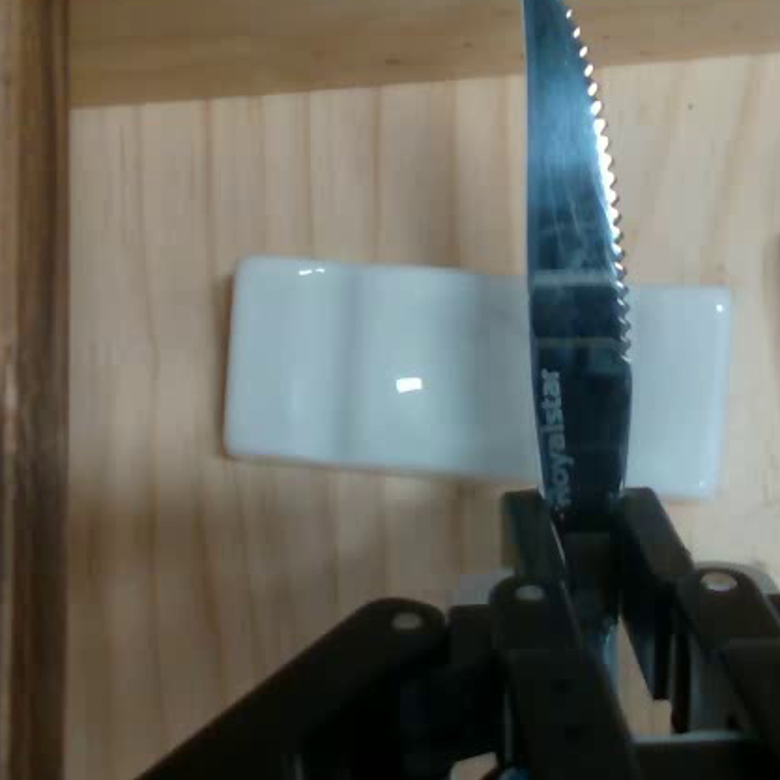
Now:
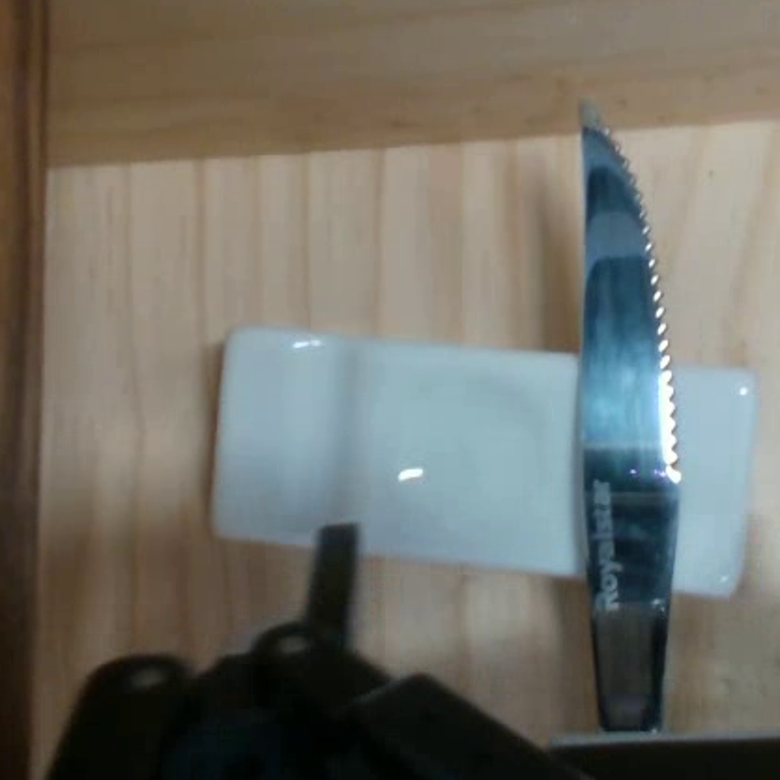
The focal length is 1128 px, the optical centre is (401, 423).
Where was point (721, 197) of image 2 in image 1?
[700, 128]
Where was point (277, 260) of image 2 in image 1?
[281, 195]
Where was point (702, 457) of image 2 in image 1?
[680, 370]
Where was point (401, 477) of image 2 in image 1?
[399, 394]
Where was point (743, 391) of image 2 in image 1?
[719, 309]
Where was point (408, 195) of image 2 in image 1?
[404, 131]
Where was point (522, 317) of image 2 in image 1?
[515, 241]
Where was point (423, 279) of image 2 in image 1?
[419, 211]
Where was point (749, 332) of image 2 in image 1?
[726, 255]
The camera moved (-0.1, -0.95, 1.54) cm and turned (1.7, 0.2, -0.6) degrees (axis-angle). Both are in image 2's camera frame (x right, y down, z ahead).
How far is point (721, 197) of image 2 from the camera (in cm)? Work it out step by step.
Match in image 1: (700, 128)
Lens distortion: small
Corrected for the turn = (700, 128) rotated by (-1.7, -0.2, 0.6) degrees = (697, 167)
Shift in y = 167 - 197 = -30 px
Pixels from centre = 167 - 423 = -256 px
Depth = (focal length × move down - pixels from centre × move ahead) / shift = (1128 × (-0.95) - (-256) × 1.54) / (-30) = (-1071.6 - (-394.24)) / (-30) = -677.36 / (-30) = 22.6 cm
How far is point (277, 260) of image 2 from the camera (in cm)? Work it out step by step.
Match in image 1: (281, 195)
Lens distortion: small
Corrected for the turn = (281, 195) rotated by (-1.7, -0.2, 0.6) degrees = (280, 228)
Shift in y = 228 - 260 = -32 px
Pixels from centre = 228 - 423 = -195 px
Depth = (focal length × move down - pixels from centre × move ahead) / shift = (1128 × (-0.95) - (-195) × 1.54) / (-32) = (-1071.6 - (-300.3)) / (-32) = -771.3 / (-32) = 24.1 cm
